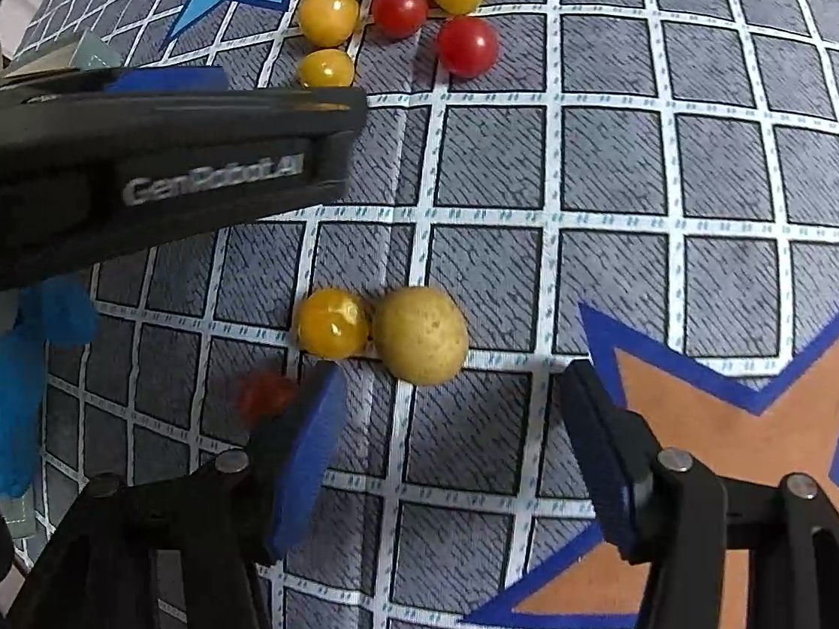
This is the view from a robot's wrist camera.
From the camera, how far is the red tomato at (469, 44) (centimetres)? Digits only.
14.0
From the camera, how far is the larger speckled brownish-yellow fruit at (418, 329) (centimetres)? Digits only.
11.6
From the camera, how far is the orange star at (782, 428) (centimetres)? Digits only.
10.7
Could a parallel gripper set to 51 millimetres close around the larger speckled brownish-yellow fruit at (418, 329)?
Yes
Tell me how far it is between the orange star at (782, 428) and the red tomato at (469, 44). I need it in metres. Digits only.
0.158
